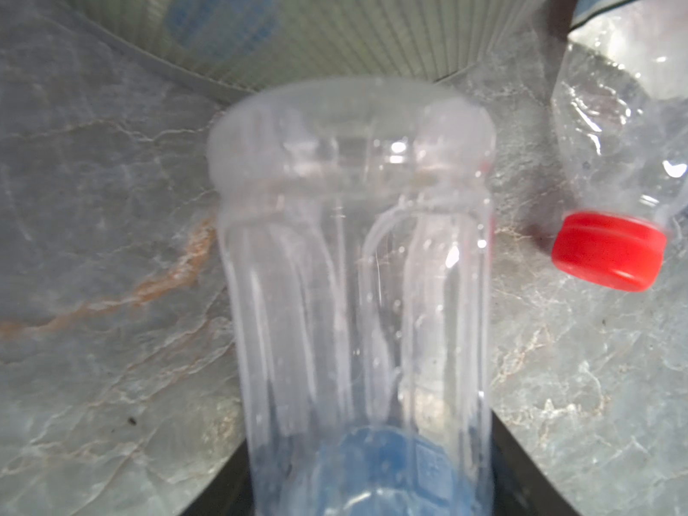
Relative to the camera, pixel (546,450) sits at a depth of 0.13 metres.
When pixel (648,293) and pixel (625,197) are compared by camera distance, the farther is pixel (648,293).
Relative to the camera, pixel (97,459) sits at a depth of 0.11 metres.
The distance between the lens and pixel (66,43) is 0.10 metres.
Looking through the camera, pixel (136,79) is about 0.10 metres away.
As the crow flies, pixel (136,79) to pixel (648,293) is 0.23 metres.
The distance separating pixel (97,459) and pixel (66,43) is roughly 0.12 metres.
